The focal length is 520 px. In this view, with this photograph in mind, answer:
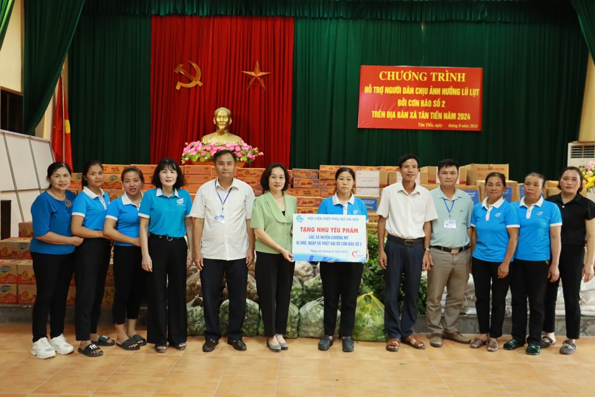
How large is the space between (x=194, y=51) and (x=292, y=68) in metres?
1.72

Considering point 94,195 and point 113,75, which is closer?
point 94,195

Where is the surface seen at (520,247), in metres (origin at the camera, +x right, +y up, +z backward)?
(1.57, -0.35, -3.66)

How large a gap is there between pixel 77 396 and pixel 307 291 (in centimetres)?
195

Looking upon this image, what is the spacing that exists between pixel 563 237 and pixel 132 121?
7.38 meters

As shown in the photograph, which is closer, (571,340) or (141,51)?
(571,340)

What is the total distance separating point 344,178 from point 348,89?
580 cm

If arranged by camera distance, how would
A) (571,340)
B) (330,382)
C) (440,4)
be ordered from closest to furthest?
(330,382)
(571,340)
(440,4)

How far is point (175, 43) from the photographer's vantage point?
352 inches

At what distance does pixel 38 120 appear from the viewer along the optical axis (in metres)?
6.55

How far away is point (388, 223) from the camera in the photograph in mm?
3756

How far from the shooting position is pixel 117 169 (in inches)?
281

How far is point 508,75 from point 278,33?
4.07 meters

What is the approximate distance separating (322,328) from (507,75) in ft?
22.8

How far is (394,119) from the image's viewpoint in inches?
356

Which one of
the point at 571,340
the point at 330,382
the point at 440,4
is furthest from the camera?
the point at 440,4

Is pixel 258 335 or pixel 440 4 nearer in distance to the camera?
pixel 258 335

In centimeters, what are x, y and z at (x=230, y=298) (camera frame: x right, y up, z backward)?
(-48, -71, -368)

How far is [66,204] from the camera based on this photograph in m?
3.45

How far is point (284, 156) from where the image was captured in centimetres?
905

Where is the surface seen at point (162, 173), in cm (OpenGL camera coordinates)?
(-89, 17, -345)

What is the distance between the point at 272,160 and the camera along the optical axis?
902cm

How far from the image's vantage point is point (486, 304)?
3793 mm
